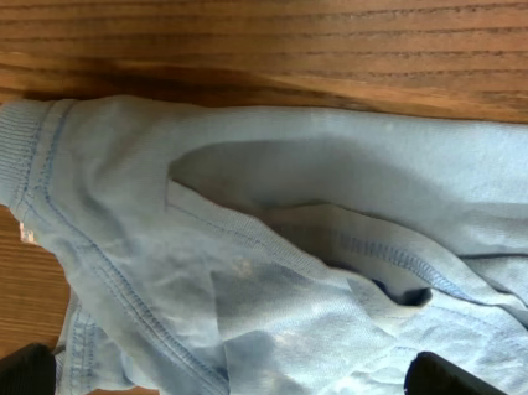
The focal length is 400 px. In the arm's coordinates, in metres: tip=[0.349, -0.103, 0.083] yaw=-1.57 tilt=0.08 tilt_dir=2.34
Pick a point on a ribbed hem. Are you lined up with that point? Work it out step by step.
Ribbed hem: at (10, 147)
Where the gripper would land: (239, 238)
Error right in the picture ≈ -0.084 m
Error up in the picture ≈ 0.029 m
Picture right, in the arm's axes = (cos(yaw), sin(yaw)) = (cos(-1.57), sin(-1.57)) = (0.001, -1.000)
Picture up, in the arm's axes = (-sin(yaw), cos(yaw)) = (1.000, 0.001)
Move = error right × picture right + error up × picture up = -0.084 × (0.001, -1.000) + 0.029 × (1.000, 0.001) = (0.029, 0.084) m
New position = tip + move = (0.349, -0.103) + (0.029, 0.084) = (0.378, -0.019) m
Length of the move = √(0.029² + 0.084²) = 0.089 m
Lined up (within 0.02 m)? 0.089 ≥ 0.02, so no
